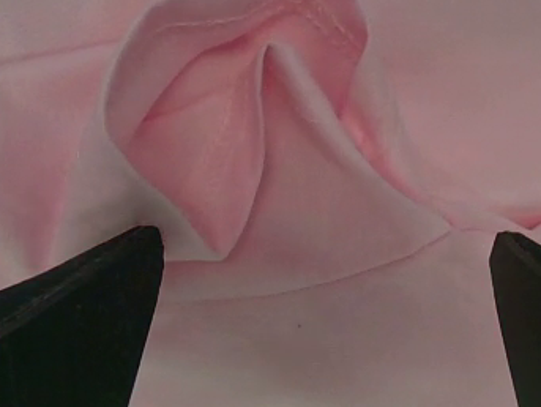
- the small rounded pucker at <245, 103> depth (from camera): 7 in
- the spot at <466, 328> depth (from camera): 8 in
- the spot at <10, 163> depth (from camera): 6 in
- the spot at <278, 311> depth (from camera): 8 in
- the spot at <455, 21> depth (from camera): 8 in
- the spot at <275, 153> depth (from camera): 7 in
